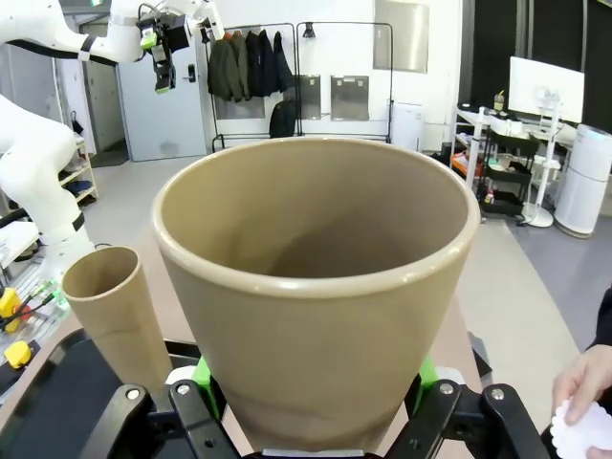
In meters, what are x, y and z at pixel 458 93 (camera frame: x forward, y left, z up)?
(3.410, -1.695, 1.683)

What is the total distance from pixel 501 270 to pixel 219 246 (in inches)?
84.09

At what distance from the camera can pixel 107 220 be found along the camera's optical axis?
8.423ft

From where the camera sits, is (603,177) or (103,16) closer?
(603,177)

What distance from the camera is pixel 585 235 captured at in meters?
2.148

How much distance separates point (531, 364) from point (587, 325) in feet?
1.775

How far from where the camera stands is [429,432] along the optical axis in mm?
79

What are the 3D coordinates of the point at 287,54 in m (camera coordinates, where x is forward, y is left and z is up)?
(3.315, 0.222, 2.005)

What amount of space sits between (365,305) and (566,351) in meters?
1.840

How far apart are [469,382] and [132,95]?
165.65 inches

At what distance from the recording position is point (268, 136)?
3.860m

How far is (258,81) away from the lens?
333.8 centimetres

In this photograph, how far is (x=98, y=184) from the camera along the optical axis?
331.8 centimetres

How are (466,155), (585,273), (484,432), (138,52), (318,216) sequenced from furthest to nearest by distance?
(466,155) → (585,273) → (138,52) → (318,216) → (484,432)

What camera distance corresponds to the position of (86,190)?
9.221 feet

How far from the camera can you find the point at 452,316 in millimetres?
444

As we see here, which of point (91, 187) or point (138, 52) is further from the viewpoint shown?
point (91, 187)
